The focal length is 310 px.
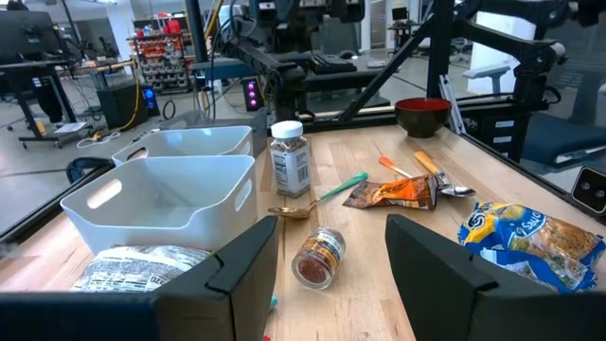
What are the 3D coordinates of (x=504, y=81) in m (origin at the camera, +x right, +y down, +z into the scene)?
(1.203, -0.555, 1.842)

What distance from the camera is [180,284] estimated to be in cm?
6.0

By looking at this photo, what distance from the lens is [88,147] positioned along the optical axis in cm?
354.4

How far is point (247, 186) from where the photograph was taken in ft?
1.25

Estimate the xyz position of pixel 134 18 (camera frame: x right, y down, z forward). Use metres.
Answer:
(-2.311, -2.097, 4.109)

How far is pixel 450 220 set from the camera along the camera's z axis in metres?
0.38

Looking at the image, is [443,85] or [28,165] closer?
[443,85]

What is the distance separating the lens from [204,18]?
1170 millimetres

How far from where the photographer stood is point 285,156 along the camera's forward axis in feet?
1.41

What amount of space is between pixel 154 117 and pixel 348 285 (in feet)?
15.49

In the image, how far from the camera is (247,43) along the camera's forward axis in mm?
760

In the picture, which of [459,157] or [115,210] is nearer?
[115,210]

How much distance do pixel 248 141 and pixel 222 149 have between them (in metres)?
0.09

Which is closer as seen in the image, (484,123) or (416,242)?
(416,242)

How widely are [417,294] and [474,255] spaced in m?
0.02

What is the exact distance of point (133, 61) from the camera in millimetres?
4158

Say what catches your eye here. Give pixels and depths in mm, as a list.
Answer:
- orange snack packet (393, 192): 410 mm
- spice jar (288, 155): 429 mm
- small jar (317, 258): 282 mm

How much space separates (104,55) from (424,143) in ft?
15.92
